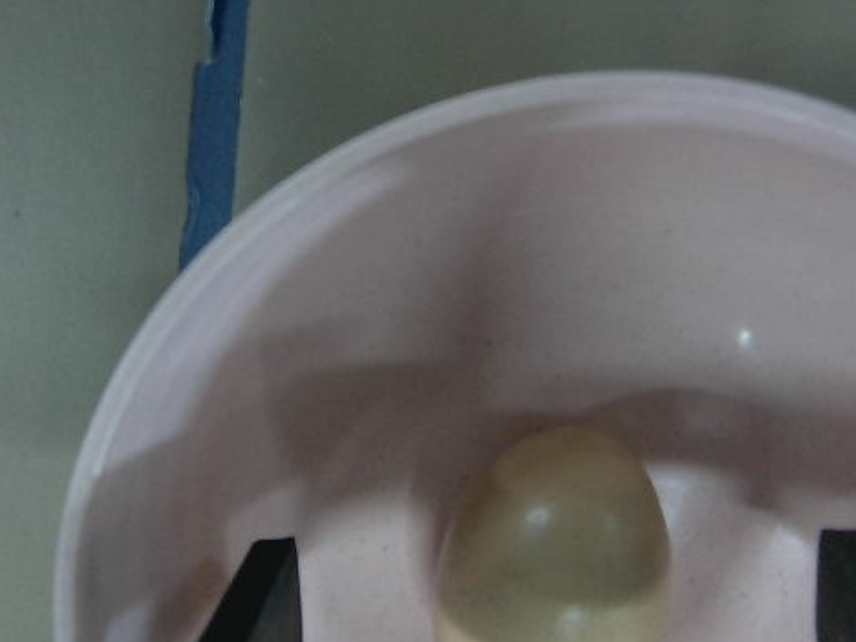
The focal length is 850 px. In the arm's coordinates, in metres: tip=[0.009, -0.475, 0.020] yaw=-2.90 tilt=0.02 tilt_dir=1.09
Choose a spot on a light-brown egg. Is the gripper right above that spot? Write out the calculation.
Light-brown egg: at (555, 551)
Going straight down, the gripper lands at: (551, 557)
Offset right in the picture: about 0.001 m
Offset up in the picture: about 0.007 m
Picture right, in the arm's axes = (cos(yaw), sin(yaw)) = (cos(-2.90), sin(-2.90)) = (-0.971, -0.239)
Picture up, in the arm's axes = (-sin(yaw), cos(yaw)) = (0.239, -0.971)
Move = offset right * picture right + offset up * picture up = 0.001 * (-0.971, -0.239) + 0.007 * (0.239, -0.971) = (0.001, -0.007) m
Target = tip + move = (0.009, -0.475) + (0.001, -0.007) = (0.010, -0.482) m
Length of the move = sqrt(0.001^2 + (-0.007)^2) = 0.007 m
Lined up (within 0.02 m)? 0.007 < 0.02, so yes
